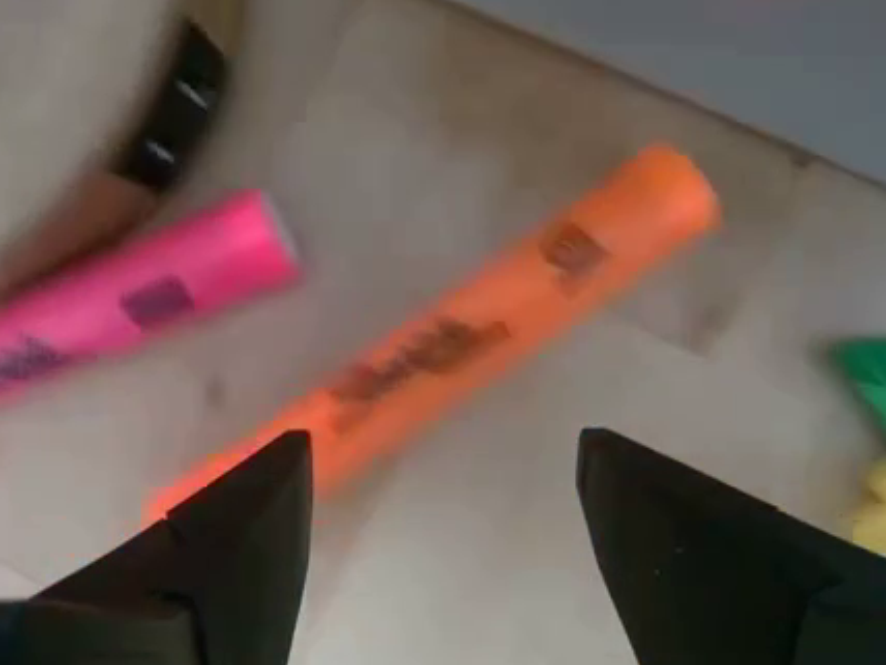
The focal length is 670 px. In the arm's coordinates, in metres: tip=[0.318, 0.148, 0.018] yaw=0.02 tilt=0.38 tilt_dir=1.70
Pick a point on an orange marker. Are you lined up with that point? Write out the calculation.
Orange marker: at (435, 351)
Where the gripper would land: (434, 435)
Gap right in the image ~ -0.001 m
Gap up in the image ~ 0.017 m
Image right, in the arm's axes = (cos(yaw), sin(yaw)) = (cos(0.02), sin(0.02)) = (1.000, 0.020)
Image up, in the arm's axes = (-sin(yaw), cos(yaw)) = (-0.020, 1.000)
Move = gap right * image right + gap up * image up = -0.001 * (1.000, 0.020) + 0.017 * (-0.020, 1.000) = (-0.001, 0.017) m
Goal = tip + move = (0.318, 0.148) + (-0.001, 0.017) = (0.317, 0.165) m
Length of the move = sqrt((-0.001)**2 + 0.017**2) = 0.017 m
Lined up (within 0.02 m)? 0.017 < 0.02, so yes
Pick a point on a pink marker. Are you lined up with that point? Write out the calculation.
Pink marker: at (9, 371)
Where the gripper would land: (434, 435)
Gap right in the image ~ -0.083 m
Gap up in the image ~ 0.014 m
Image right, in the arm's axes = (cos(yaw), sin(yaw)) = (cos(0.02), sin(0.02)) = (1.000, 0.020)
Image up, in the arm's axes = (-sin(yaw), cos(yaw)) = (-0.020, 1.000)
Move = gap right * image right + gap up * image up = -0.083 * (1.000, 0.020) + 0.014 * (-0.020, 1.000) = (-0.083, 0.012) m
Goal = tip + move = (0.318, 0.148) + (-0.083, 0.012) = (0.235, 0.160) m
Length of the move = sqrt((-0.083)**2 + 0.012**2) = 0.084 m
Lined up (within 0.02 m)? 0.084 >= 0.02, so no
